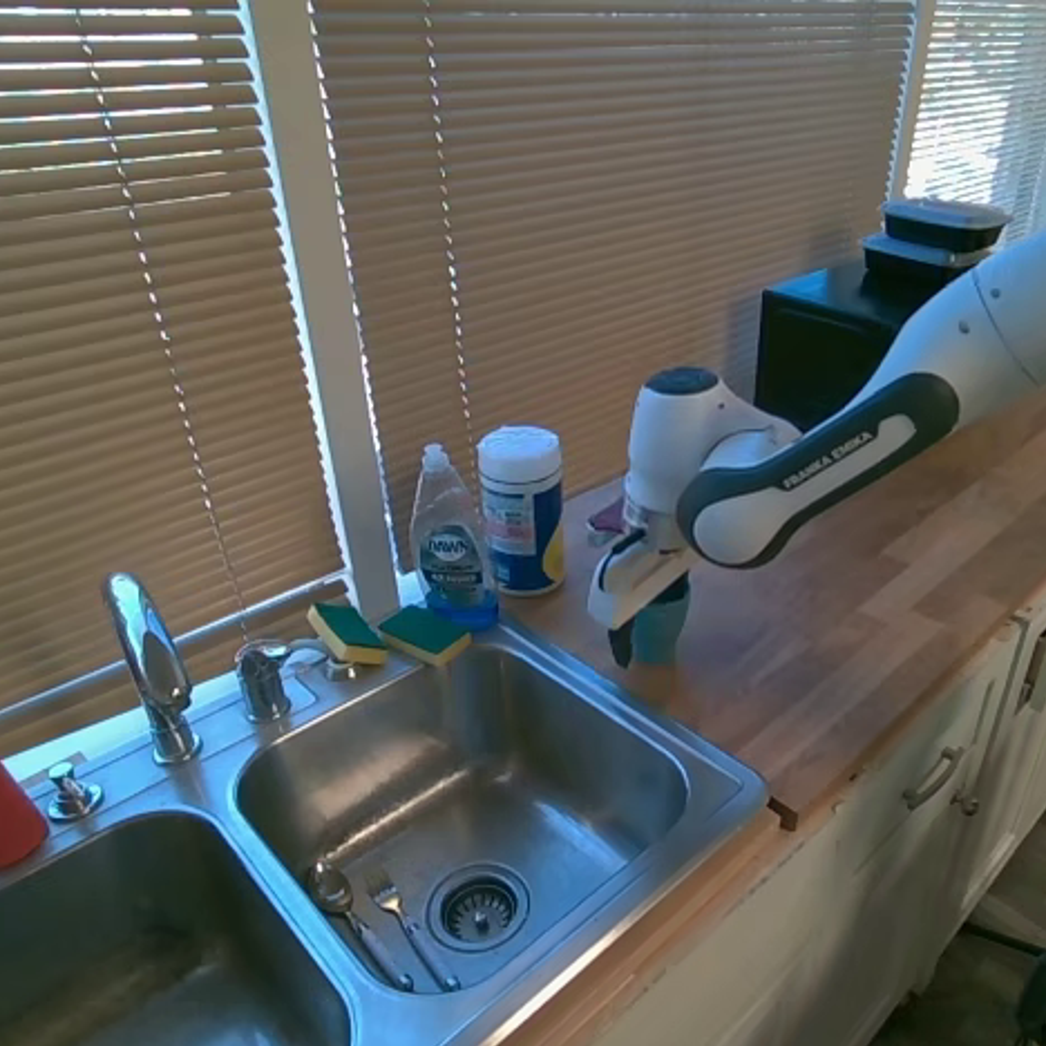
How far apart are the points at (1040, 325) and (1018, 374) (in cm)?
4.2
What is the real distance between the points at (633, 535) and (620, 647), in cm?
15.6
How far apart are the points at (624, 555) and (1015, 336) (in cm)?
40.9
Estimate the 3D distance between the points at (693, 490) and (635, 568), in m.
0.15
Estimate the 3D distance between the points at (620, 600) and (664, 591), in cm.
15.5
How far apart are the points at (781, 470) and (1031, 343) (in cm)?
20.8
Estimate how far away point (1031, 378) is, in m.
0.70
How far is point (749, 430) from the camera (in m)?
0.85
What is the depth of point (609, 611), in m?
0.92
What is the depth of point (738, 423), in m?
0.85
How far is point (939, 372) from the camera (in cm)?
69.9
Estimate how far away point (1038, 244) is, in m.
0.67
